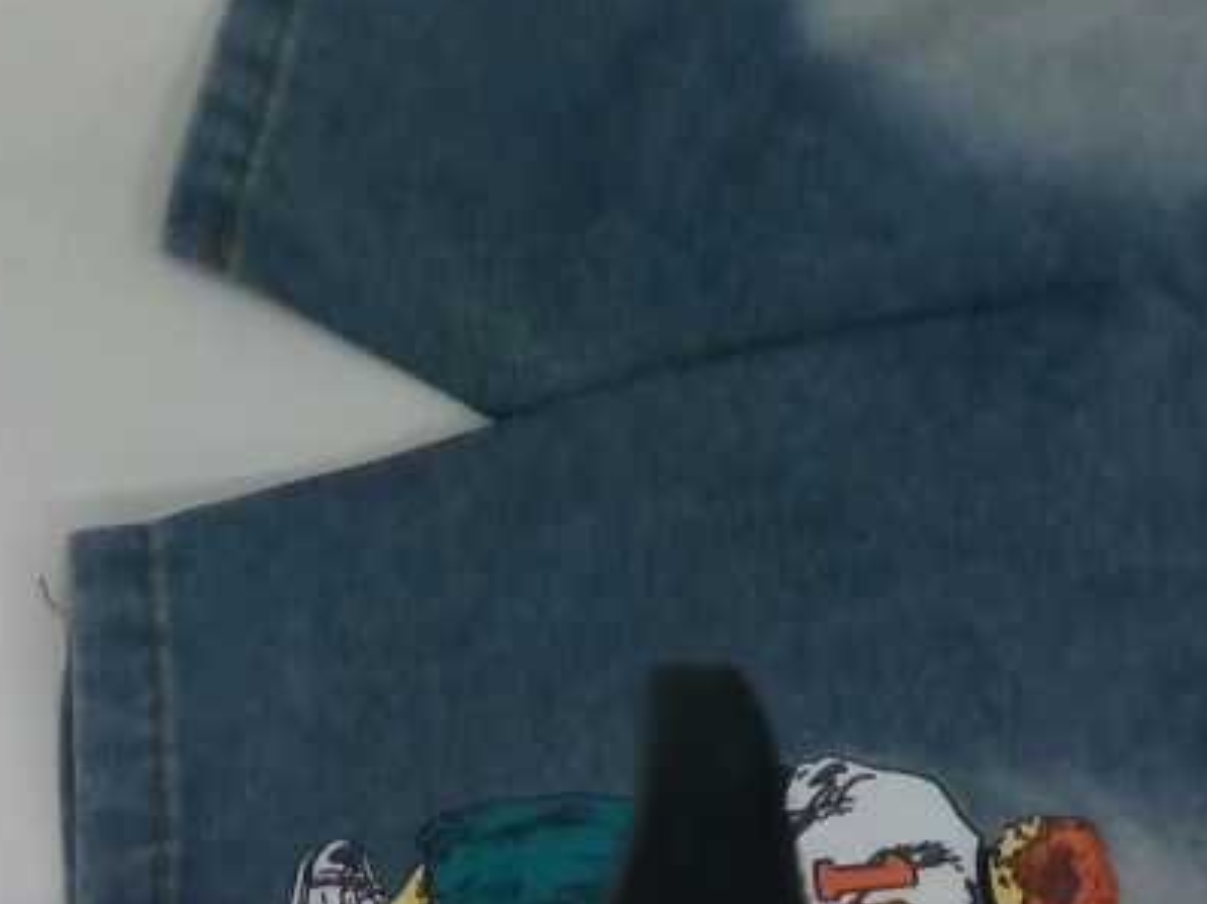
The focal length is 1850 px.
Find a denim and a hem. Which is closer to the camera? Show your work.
Denim: pixel (853, 113), depth ≈ 40.6 cm
Hem: pixel (119, 756), depth ≈ 33.2 cm
Comparison: 33.2 < 40.6
Answer: hem
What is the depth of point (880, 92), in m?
0.41
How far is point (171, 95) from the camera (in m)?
0.39
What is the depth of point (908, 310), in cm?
38.7
